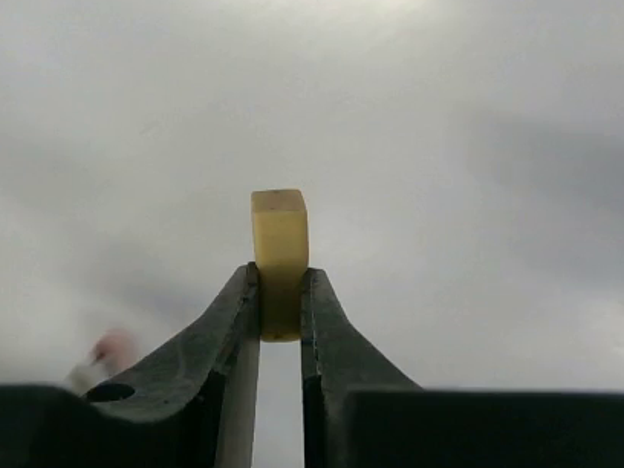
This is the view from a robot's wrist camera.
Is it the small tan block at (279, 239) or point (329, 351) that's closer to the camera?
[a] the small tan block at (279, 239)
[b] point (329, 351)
[b]
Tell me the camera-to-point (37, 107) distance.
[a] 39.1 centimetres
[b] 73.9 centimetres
[a]
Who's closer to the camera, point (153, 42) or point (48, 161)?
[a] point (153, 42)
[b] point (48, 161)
[a]
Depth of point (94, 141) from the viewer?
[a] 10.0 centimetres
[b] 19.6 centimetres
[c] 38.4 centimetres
[c]
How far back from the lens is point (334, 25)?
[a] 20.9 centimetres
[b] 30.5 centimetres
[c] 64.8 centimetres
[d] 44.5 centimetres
[b]
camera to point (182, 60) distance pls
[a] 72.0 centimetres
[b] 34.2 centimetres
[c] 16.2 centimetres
[b]
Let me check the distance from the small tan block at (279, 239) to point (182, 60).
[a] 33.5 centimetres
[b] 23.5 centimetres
[b]
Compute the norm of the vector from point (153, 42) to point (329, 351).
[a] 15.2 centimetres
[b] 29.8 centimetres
[b]
